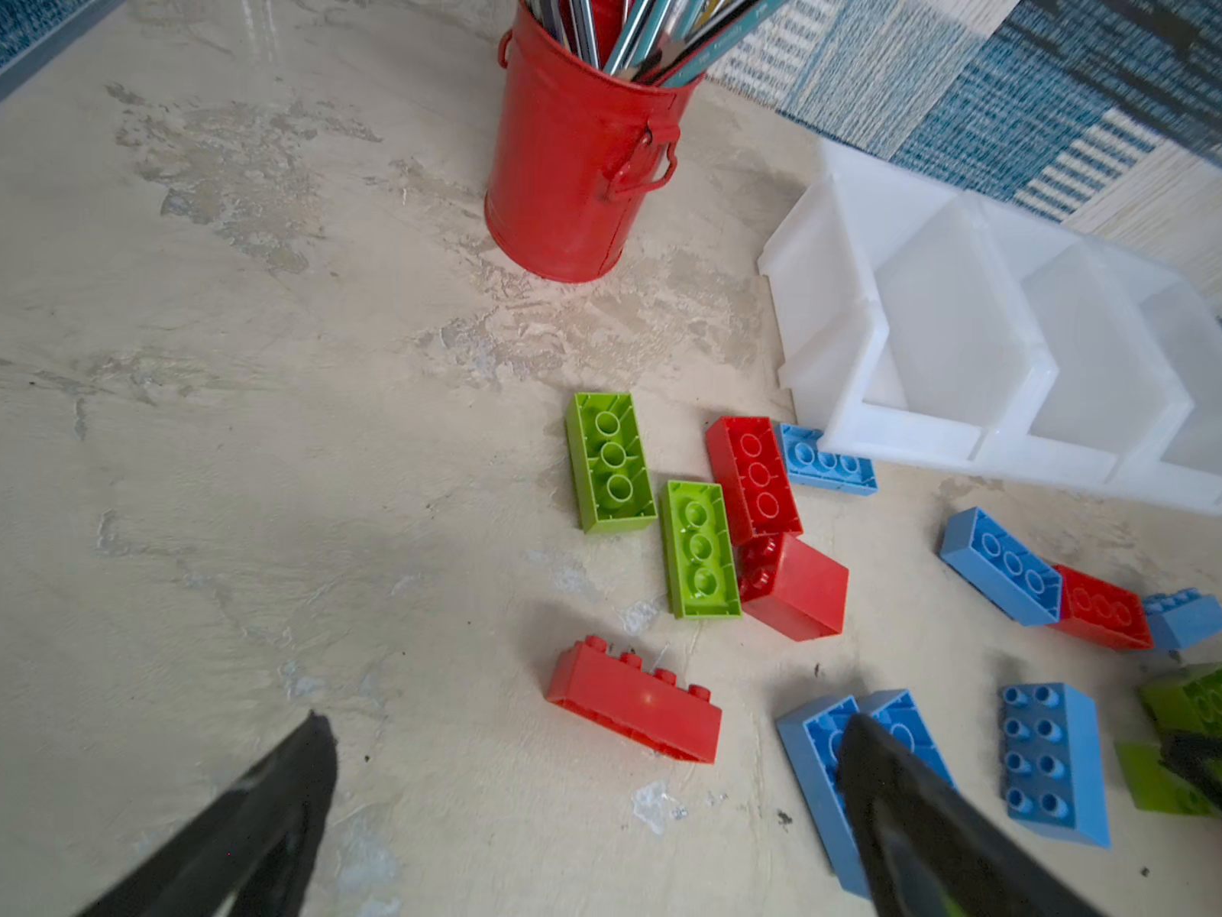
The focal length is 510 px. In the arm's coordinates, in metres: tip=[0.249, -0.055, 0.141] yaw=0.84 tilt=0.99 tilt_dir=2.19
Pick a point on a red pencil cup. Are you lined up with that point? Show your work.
Red pencil cup: pixel (587, 128)
Going straight down, the gripper lands at: (479, 739)
Gap right in the picture ≈ 0.015 m
Gap up in the picture ≈ 0.229 m
Picture right, in the arm's axes = (cos(yaw), sin(yaw)) = (cos(0.84), sin(0.84)) = (0.667, 0.745)
Picture up, in the arm's axes = (-sin(yaw), cos(yaw)) = (-0.745, 0.667)
Move = gap right × picture right + gap up × picture up = 0.015 × (0.667, 0.745) + 0.229 × (-0.745, 0.667) = (-0.161, 0.164) m
New position = tip + move = (0.249, -0.055) + (-0.161, 0.164) = (0.088, 0.109) m
Length of the move = √((-0.161)² + 0.164²) = 0.230 m
Lined up (within 0.02 m)? 0.230 ≥ 0.02, so no
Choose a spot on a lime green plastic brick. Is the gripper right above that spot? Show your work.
Lime green plastic brick: pixel (694, 517)
Going straight down, the gripper lands at: (479, 739)
Gap right in the picture ≈ 0.102 m
Gap up in the picture ≈ 0.094 m
Picture right, in the arm's axes = (cos(yaw), sin(yaw)) = (cos(0.84), sin(0.84)) = (0.667, 0.745)
Picture up, in the arm's axes = (-sin(yaw), cos(yaw)) = (-0.745, 0.667)
Move = gap right × picture right + gap up × picture up = 0.102 × (0.667, 0.745) + 0.094 × (-0.745, 0.667) = (-0.002, 0.139) m
New position = tip + move = (0.249, -0.055) + (-0.002, 0.139) = (0.247, 0.084) m
Length of the move = √((-0.002)² + 0.139²) = 0.139 m
Lined up (within 0.02 m)? 0.139 ≥ 0.02, so no
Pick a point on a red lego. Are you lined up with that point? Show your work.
Red lego: pixel (602, 685)
Going straight down, the gripper lands at: (479, 739)
Gap right in the picture ≈ 0.041 m
Gap up in the picture ≈ 0.016 m
Picture right, in the arm's axes = (cos(yaw), sin(yaw)) = (cos(0.84), sin(0.84)) = (0.667, 0.745)
Picture up, in the arm's axes = (-sin(yaw), cos(yaw)) = (-0.745, 0.667)
Move = gap right × picture right + gap up × picture up = 0.041 × (0.667, 0.745) + 0.016 × (-0.745, 0.667) = (0.015, 0.041) m
New position = tip + move = (0.249, -0.055) + (0.015, 0.041) = (0.264, -0.014) m
Length of the move = √(0.015² + 0.041²) = 0.044 m
Lined up (within 0.02 m)? 0.044 ≥ 0.02, so no
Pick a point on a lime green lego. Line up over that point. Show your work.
Lime green lego: pixel (1178, 704)
Going straight down, the gripper lands at: (479, 739)
Gap right in the picture ≈ 0.408 m
Gap up in the picture ≈ 0.012 m
Picture right, in the arm's axes = (cos(yaw), sin(yaw)) = (cos(0.84), sin(0.84)) = (0.667, 0.745)
Picture up, in the arm's axes = (-sin(yaw), cos(yaw)) = (-0.745, 0.667)
Move = gap right × picture right + gap up × picture up = 0.408 × (0.667, 0.745) + 0.012 × (-0.745, 0.667) = (0.263, 0.312) m
New position = tip + move = (0.249, -0.055) + (0.263, 0.312) = (0.512, 0.257) m
Length of the move = √(0.263² + 0.312²) = 0.408 m
Lined up already (within 0.02 m)? 0.408 ≥ 0.02, so no
